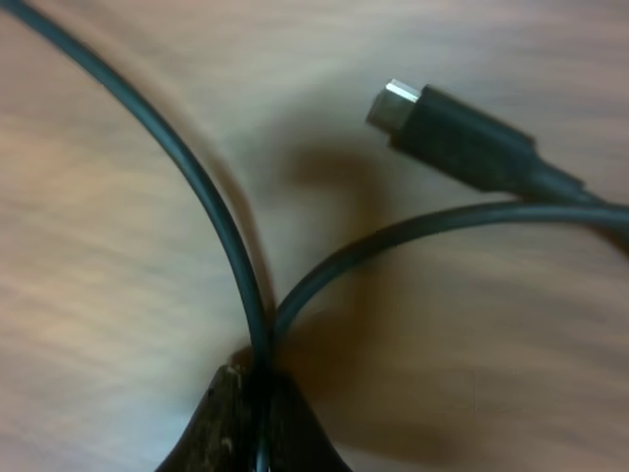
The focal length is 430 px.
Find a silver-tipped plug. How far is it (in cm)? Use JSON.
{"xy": [397, 97], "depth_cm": 8.6}
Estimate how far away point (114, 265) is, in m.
0.099
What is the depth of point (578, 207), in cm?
8.1
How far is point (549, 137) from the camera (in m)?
0.084
